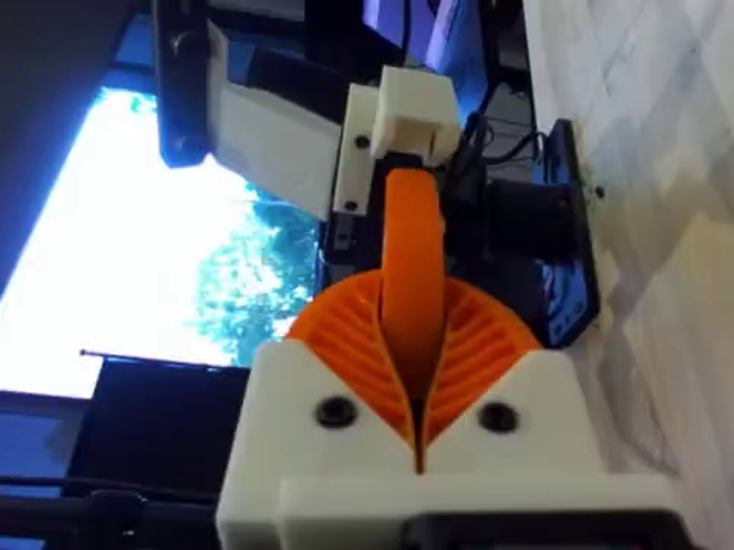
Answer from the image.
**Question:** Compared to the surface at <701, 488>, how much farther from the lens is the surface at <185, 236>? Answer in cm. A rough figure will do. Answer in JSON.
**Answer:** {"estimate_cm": 267}

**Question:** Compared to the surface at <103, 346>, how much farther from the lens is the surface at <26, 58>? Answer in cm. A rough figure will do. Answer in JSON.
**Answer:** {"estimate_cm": 73}

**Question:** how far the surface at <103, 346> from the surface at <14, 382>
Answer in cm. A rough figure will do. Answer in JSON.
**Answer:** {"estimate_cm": 35}

